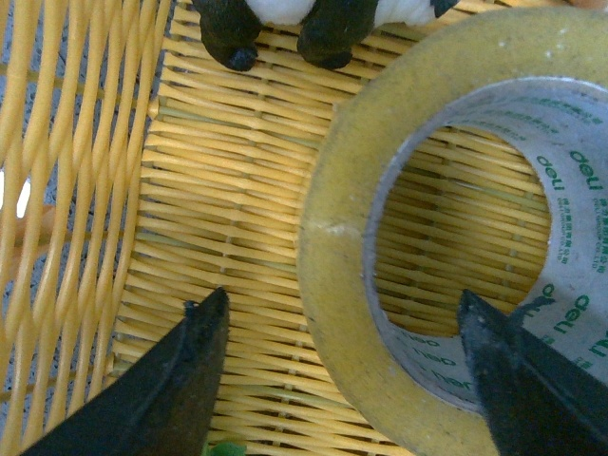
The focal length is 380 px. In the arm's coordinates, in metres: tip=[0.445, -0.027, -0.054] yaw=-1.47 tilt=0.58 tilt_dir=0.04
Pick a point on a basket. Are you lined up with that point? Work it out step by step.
Basket: at (167, 197)
Going straight down, the gripper lands at: (341, 302)
Error right in the picture ~ -0.057 m
Error up in the picture ~ 0.031 m
Picture right, in the arm's axes = (cos(yaw), sin(yaw)) = (cos(-1.47), sin(-1.47)) = (0.101, -0.995)
Picture up, in the arm's axes = (-sin(yaw), cos(yaw)) = (0.995, 0.101)
Move = error right * picture right + error up * picture up = -0.057 * (0.101, -0.995) + 0.031 * (0.995, 0.101) = (0.025, 0.060) m
New position = tip + move = (0.445, -0.027) + (0.025, 0.060) = (0.470, 0.033) m
Length of the move = sqrt(0.025**2 + 0.060**2) = 0.065 m
Lined up (within 0.02 m)? 0.065 >= 0.02, so no
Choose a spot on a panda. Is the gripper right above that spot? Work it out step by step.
Panda: at (334, 24)
Going straight down, the gripper lands at: (341, 302)
Error right in the picture ~ -0.005 m
Error up in the picture ~ 0.072 m
Picture right, in the arm's axes = (cos(yaw), sin(yaw)) = (cos(-1.47), sin(-1.47)) = (0.101, -0.995)
Picture up, in the arm's axes = (-sin(yaw), cos(yaw)) = (0.995, 0.101)
Move = error right * picture right + error up * picture up = -0.005 * (0.101, -0.995) + 0.072 * (0.995, 0.101) = (0.071, 0.012) m
New position = tip + move = (0.445, -0.027) + (0.071, 0.012) = (0.516, -0.015) m
Length of the move = sqrt(0.071**2 + 0.012**2) = 0.072 m
Lined up (within 0.02 m)? 0.072 >= 0.02, so no
